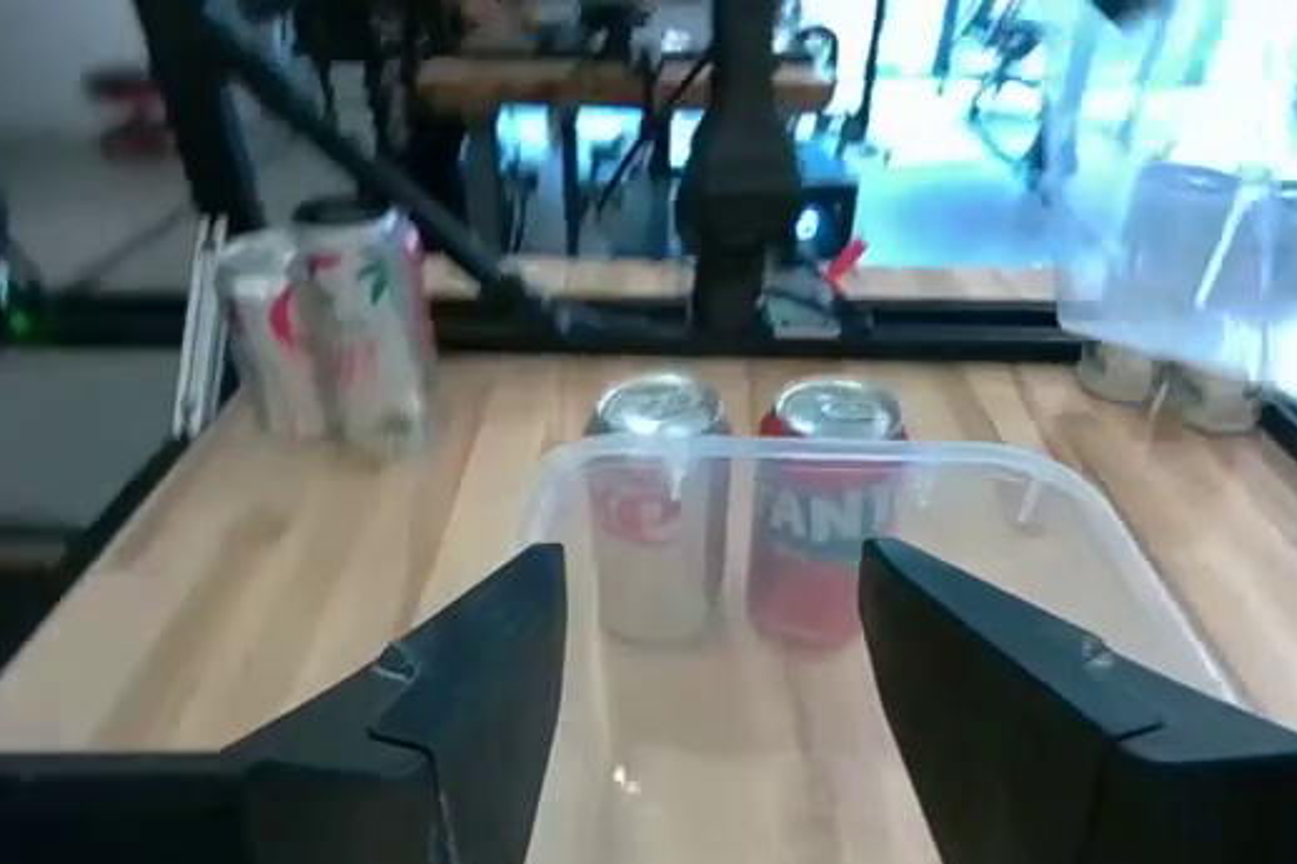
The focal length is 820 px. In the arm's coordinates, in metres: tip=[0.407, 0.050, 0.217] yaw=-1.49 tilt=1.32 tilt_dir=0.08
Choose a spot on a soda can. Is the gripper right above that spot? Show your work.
Soda can: pixel (356, 239)
Where the gripper would land: below the picture
Error right in the picture ~ -0.172 m
Error up in the picture ~ 0.344 m
Picture right, in the arm's axes = (cos(yaw), sin(yaw)) = (cos(-1.49), sin(-1.49)) = (0.081, -0.997)
Picture up, in the arm's axes = (-sin(yaw), cos(yaw)) = (0.997, 0.081)
Move = error right * picture right + error up * picture up = -0.172 * (0.081, -0.997) + 0.344 * (0.997, 0.081) = (0.329, 0.199) m
Goal = tip + move = (0.407, 0.050) + (0.329, 0.199) = (0.736, 0.249) m
Distance to move = sqrt(0.329**2 + 0.199**2) = 0.385 m
Lined up (within 0.02 m)? 0.385 >= 0.02, so no
